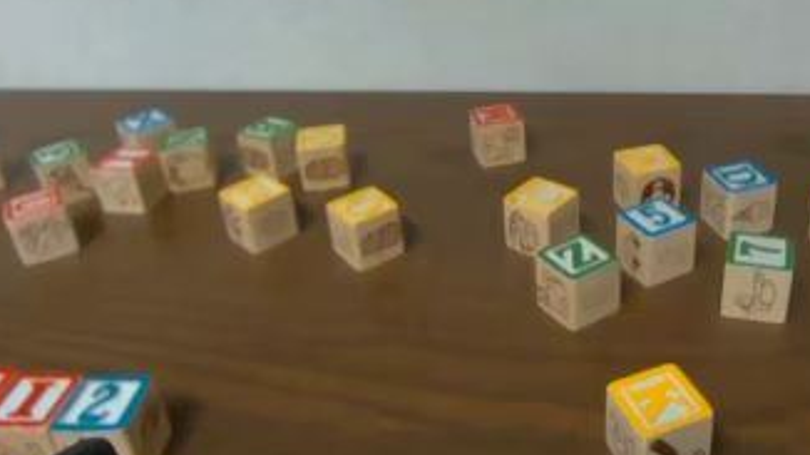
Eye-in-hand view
Edge to edge, the yellow cube at x=364, y=212 spans 4 centimetres.
